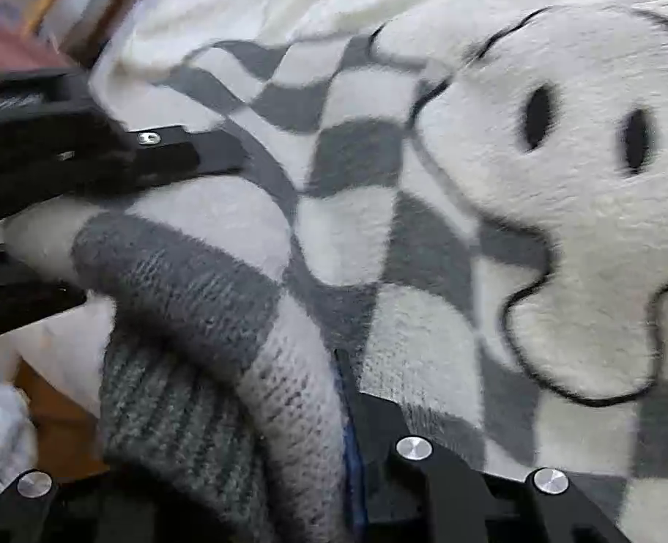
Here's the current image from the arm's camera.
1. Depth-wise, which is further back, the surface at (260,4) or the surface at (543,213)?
The surface at (260,4)
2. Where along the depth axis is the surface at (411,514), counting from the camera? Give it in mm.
70 mm
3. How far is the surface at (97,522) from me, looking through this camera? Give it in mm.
62 mm
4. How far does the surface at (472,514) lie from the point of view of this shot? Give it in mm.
67 mm
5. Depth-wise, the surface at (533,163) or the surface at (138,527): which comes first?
The surface at (138,527)
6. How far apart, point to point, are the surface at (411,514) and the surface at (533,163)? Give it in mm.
168 mm
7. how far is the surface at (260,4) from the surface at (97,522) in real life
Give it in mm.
453 mm
